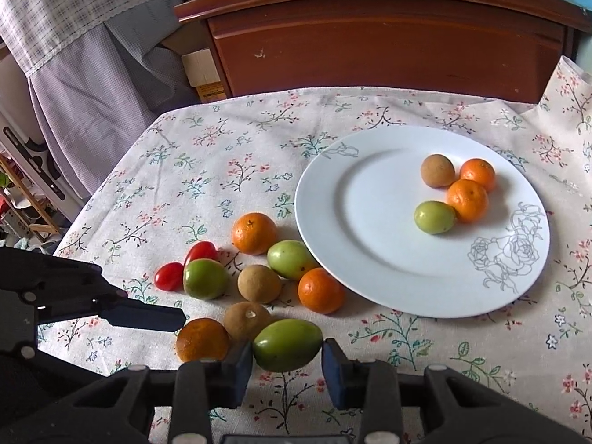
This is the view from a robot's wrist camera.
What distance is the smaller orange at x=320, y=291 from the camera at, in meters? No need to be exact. 0.20 m
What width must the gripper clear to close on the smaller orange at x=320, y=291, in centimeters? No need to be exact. 3 cm
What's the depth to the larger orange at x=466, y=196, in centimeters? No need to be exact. 20 cm
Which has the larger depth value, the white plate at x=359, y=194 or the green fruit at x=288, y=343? the white plate
